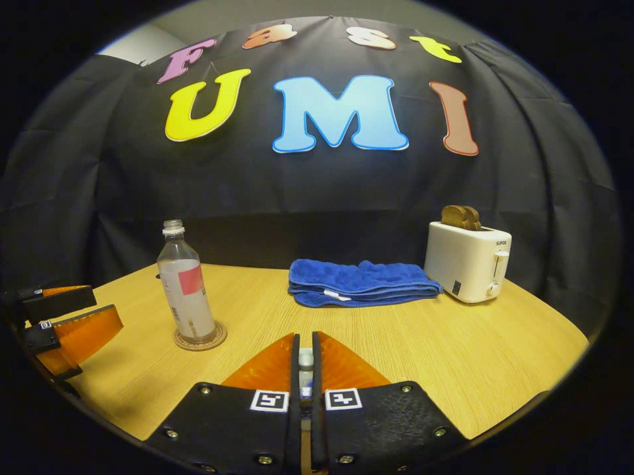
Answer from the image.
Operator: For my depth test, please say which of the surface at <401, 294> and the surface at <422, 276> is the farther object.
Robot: the surface at <422, 276>
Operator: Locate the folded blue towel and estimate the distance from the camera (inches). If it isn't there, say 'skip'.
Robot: <358, 284>, 17.8 inches
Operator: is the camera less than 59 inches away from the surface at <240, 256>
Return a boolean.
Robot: true
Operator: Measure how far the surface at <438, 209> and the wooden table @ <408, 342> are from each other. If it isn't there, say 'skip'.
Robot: ~17.8 inches
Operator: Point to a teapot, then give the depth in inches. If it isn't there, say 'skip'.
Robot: skip
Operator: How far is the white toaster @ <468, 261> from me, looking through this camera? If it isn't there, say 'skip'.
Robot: ~13.5 inches
